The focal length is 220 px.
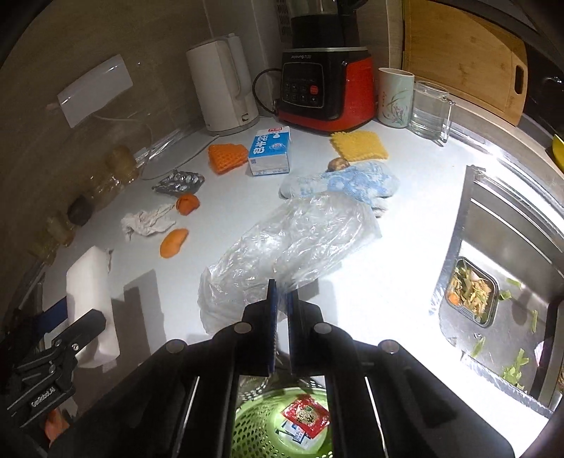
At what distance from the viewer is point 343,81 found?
33.3 cm

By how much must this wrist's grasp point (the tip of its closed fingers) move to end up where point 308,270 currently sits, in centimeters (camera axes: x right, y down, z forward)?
(1.6, -1.3, 0.3)

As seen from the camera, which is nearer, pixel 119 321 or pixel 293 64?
pixel 119 321

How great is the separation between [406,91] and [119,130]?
705 millimetres

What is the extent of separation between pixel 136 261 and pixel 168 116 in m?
0.446

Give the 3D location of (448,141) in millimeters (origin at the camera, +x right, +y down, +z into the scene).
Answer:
(401, -218, 374)

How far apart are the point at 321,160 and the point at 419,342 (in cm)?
31.8

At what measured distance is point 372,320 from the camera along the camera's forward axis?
0.191 metres

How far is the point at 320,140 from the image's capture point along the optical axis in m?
0.412

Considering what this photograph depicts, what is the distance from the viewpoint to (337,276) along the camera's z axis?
228 mm

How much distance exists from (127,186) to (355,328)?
1.903 feet

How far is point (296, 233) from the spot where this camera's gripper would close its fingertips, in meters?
0.044

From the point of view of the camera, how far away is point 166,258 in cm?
28.0

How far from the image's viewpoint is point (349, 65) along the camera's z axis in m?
0.315

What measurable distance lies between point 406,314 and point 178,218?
1.140 feet

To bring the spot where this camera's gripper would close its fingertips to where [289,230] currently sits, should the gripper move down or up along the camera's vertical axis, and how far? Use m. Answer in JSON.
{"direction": "up", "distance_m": 0.038}

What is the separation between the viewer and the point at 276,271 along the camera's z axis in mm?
134

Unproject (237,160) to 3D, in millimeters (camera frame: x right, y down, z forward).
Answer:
(-82, -132, 380)

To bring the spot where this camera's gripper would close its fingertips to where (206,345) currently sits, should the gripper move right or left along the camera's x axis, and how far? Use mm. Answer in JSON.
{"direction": "left", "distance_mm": 28}

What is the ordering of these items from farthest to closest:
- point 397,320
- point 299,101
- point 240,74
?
point 299,101 → point 240,74 → point 397,320

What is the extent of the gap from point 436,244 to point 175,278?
343mm

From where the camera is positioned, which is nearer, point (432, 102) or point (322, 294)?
point (322, 294)

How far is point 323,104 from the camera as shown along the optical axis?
1.225 feet

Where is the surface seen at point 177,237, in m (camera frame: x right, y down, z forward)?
(-0.150, 0.009, 0.288)

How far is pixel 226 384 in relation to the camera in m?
0.049

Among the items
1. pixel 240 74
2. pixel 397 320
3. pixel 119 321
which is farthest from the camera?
pixel 240 74

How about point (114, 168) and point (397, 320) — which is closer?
point (397, 320)
